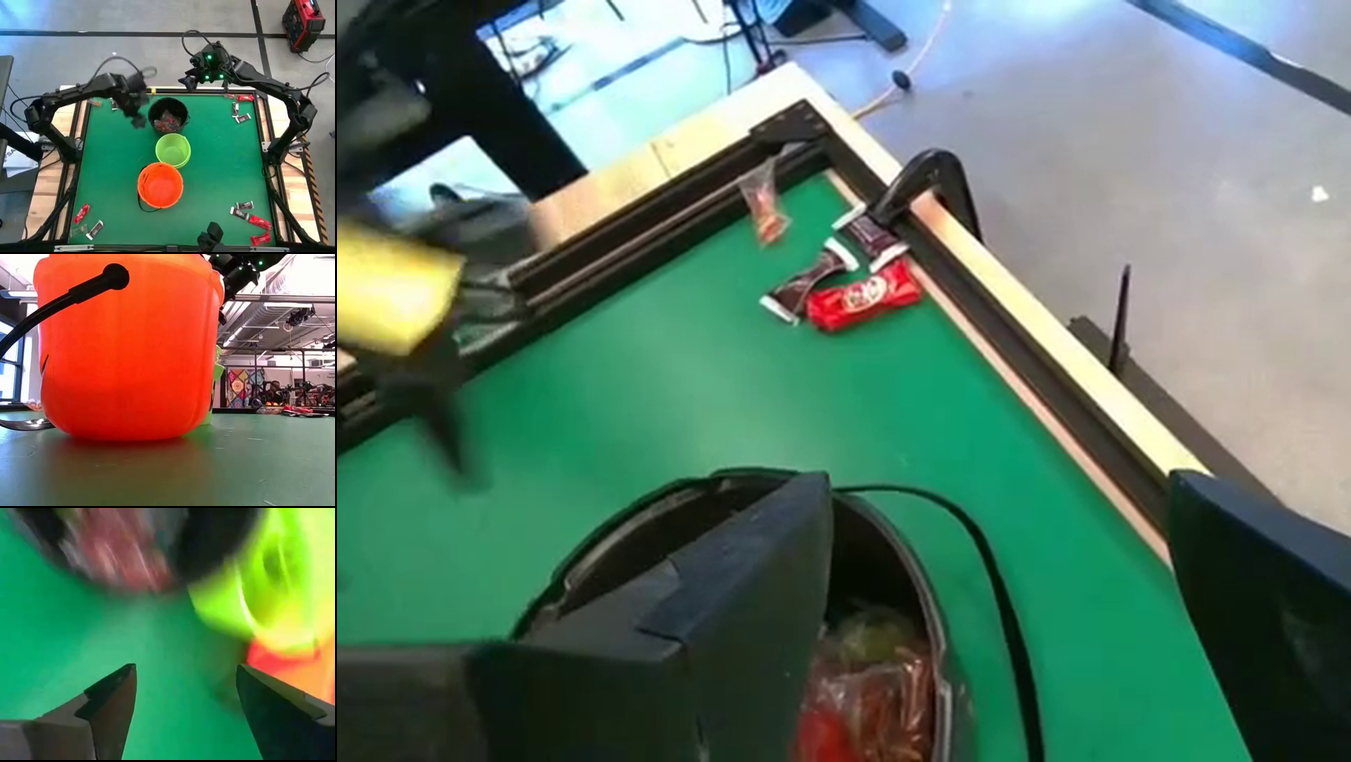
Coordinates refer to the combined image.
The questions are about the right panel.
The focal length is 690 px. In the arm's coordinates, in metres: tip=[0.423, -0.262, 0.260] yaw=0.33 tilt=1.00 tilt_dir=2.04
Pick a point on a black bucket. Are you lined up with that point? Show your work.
Black bucket: pixel (1020, 614)
Spot straight below the gripper: (1088, 749)
Offset right in the image: about -0.028 m
Offset up in the image: about 0.063 m
Image right, in the arm's axes = (cos(yaw), sin(yaw)) = (cos(0.33), sin(0.33)) = (0.946, 0.324)
Image up, in the arm's axes = (-sin(yaw), cos(yaw)) = (-0.324, 0.946)
Move = offset right * image right + offset up * image up = -0.028 * (0.946, 0.324) + 0.063 * (-0.324, 0.946) = (-0.047, 0.051) m
New position = tip + move = (0.423, -0.262) + (-0.047, 0.051) = (0.376, -0.211) m
Distance to move = sqrt((-0.047)^2 + 0.051^2) = 0.069 m
Lined up (within 0.02 m)? 0.069 >= 0.02, so no
